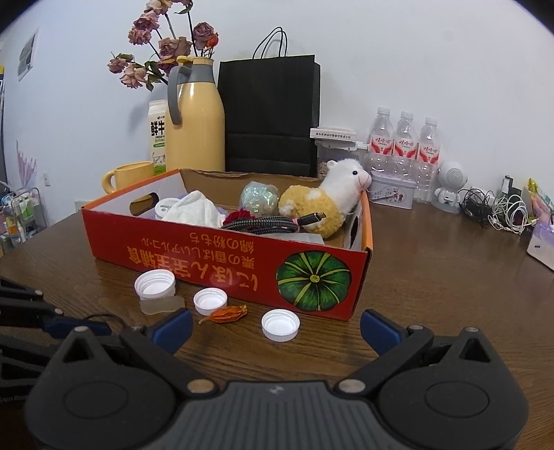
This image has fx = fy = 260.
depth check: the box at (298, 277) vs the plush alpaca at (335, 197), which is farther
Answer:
plush alpaca
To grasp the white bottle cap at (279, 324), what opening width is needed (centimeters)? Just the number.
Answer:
2.9
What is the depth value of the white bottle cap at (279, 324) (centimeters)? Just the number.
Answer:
19.8
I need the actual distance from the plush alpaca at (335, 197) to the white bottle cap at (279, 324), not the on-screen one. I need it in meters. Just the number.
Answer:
0.191
